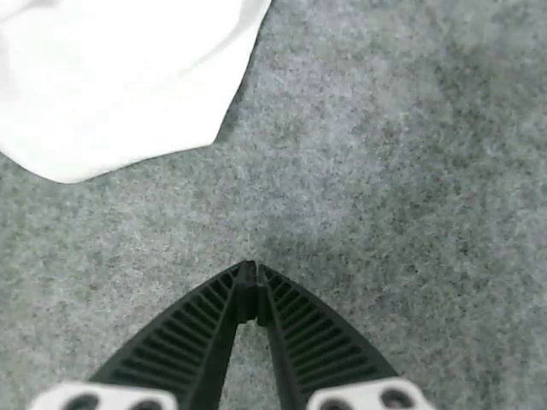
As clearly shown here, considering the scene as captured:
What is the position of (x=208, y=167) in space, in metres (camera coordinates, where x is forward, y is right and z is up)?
(0.152, -0.024, 0.013)

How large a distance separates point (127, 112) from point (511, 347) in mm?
169

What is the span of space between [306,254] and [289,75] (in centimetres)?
7.0

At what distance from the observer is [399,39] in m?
0.152

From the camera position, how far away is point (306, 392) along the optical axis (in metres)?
0.078

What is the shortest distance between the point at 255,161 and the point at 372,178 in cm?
4.5

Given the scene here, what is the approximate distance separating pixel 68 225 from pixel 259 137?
3.25 inches

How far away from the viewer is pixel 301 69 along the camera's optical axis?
154 mm

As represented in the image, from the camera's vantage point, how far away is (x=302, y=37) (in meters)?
0.154

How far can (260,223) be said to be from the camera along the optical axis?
150 millimetres

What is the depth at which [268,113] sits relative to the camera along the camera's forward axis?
15.3 cm

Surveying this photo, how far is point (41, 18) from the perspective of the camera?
0.154 metres

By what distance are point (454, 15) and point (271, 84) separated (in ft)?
0.249

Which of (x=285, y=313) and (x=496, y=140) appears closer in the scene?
(x=285, y=313)

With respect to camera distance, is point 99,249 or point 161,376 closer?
point 161,376

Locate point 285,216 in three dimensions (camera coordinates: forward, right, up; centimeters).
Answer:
(15.0, 0.6, -0.6)

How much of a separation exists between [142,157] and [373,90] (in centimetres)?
9.3

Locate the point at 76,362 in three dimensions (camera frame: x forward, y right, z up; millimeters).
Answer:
(149, -74, -62)

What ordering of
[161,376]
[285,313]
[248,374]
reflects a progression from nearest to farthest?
1. [161,376]
2. [285,313]
3. [248,374]

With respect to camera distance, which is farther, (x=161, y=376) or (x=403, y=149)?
(x=403, y=149)

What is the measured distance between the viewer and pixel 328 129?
0.152 meters

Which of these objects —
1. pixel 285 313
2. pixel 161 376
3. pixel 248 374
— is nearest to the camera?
pixel 161 376

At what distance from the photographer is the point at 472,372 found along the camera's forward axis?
5.60 inches
